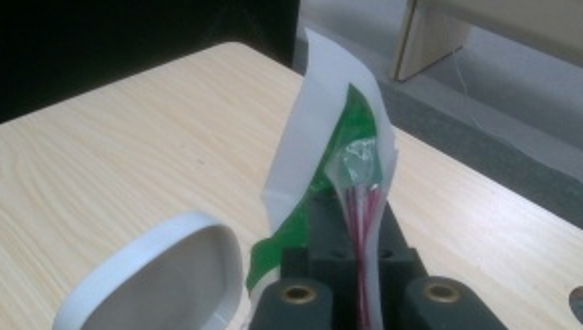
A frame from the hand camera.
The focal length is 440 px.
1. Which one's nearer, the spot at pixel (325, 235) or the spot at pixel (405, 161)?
The spot at pixel (325, 235).
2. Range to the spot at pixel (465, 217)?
410 mm.
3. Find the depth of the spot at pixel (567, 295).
351 mm.
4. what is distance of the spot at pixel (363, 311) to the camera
78 mm.
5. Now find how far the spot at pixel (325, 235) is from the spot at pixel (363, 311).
17 mm.
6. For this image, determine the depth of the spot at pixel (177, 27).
1215 mm.
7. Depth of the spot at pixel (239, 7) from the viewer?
1329 mm.
